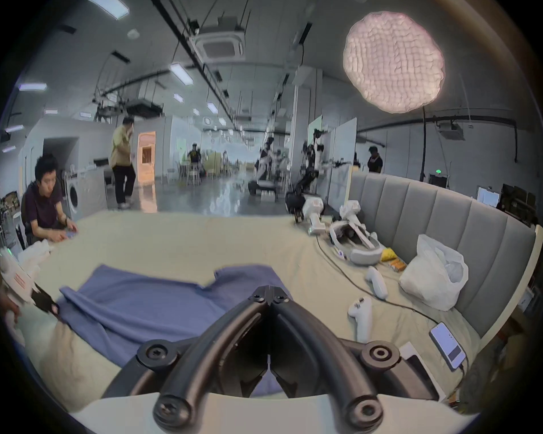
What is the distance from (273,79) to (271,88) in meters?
0.601

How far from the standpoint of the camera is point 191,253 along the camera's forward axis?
54.0 cm

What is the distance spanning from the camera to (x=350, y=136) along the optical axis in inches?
91.13

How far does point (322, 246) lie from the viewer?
0.683 m

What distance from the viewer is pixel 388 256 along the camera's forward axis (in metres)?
0.560

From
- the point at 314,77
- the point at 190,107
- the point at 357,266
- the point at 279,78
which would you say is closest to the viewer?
the point at 357,266

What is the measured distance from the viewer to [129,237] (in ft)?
1.844

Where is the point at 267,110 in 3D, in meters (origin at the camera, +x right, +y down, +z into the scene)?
(-0.181, -5.010, 6.579)

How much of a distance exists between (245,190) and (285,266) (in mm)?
4183

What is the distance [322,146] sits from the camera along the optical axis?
89.31 inches

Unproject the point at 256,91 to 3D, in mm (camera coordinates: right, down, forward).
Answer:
(-659, -5642, 5831)

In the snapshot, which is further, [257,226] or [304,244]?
[257,226]

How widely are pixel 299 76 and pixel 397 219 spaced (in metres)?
4.703

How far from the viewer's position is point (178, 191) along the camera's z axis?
13.131 feet

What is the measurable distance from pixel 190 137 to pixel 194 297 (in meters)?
7.863

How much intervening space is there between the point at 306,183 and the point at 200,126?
6.503m

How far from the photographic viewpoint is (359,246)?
66.6 centimetres

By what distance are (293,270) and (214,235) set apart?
396mm

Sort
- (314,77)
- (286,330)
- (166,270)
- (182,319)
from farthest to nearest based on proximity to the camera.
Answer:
1. (314,77)
2. (166,270)
3. (182,319)
4. (286,330)

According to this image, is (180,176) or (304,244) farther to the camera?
(180,176)

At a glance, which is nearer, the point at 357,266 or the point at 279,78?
the point at 357,266

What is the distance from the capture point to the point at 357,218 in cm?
82.1

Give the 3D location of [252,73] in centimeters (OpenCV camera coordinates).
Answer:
(-76.2, -575.5, 480.9)
